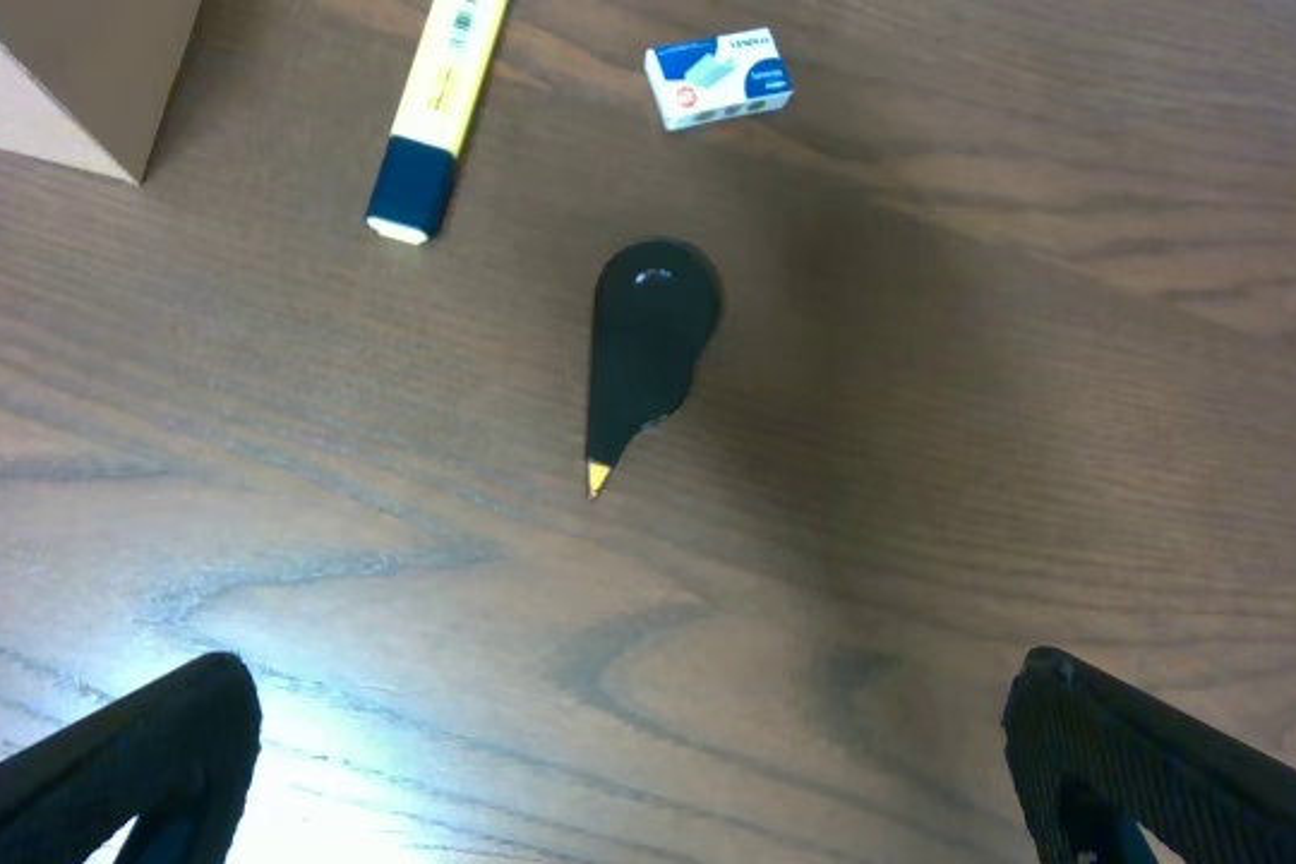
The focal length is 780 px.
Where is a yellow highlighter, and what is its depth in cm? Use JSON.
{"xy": [414, 190], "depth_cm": 27.8}
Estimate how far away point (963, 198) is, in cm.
33.8
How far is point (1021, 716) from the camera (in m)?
0.09
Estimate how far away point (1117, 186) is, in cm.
35.4
